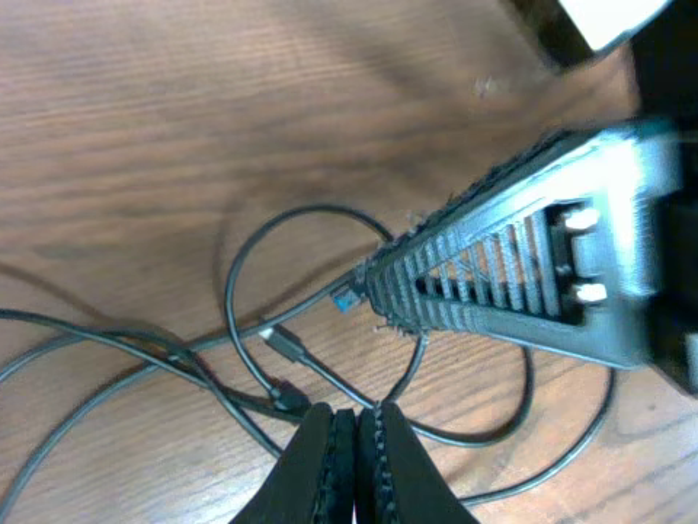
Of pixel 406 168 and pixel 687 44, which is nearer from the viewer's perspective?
pixel 687 44

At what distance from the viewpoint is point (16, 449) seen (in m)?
0.223

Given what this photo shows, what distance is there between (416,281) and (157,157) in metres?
0.202

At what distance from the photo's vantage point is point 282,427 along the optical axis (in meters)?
0.255

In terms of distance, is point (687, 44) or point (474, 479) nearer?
point (687, 44)

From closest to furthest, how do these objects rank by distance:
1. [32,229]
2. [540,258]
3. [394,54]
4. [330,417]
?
[330,417], [540,258], [32,229], [394,54]

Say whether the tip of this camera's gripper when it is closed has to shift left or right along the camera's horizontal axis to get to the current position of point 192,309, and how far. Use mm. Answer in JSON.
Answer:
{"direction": "left", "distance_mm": 87}

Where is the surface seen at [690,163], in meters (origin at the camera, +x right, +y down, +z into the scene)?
(0.083, -0.024, 0.112)

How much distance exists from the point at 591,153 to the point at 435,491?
9.3 centimetres

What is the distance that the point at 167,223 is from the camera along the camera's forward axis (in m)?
0.272

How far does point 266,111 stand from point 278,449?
207 mm

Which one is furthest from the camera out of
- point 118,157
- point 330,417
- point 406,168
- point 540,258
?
point 406,168

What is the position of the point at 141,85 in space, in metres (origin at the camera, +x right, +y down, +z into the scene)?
(-0.128, -0.109, 0.293)

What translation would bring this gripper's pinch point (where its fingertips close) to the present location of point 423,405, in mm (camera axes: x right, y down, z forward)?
(44, 51, 183)

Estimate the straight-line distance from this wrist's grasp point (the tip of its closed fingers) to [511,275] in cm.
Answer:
6.9

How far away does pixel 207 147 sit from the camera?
0.291 m

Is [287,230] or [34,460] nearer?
[34,460]

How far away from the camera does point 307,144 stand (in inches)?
12.18

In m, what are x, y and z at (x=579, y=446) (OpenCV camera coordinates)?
(0.145, 0.116, 0.293)

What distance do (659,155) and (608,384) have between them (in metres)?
0.244

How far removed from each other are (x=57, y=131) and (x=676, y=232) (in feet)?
0.989

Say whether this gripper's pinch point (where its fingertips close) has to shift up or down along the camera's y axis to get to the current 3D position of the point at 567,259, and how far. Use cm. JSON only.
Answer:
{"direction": "up", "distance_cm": 3.5}

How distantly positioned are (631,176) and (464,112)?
0.250 metres

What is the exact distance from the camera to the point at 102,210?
26.5 centimetres

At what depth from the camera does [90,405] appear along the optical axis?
0.235 meters

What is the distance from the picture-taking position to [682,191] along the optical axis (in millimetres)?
119

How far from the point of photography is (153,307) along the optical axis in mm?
257
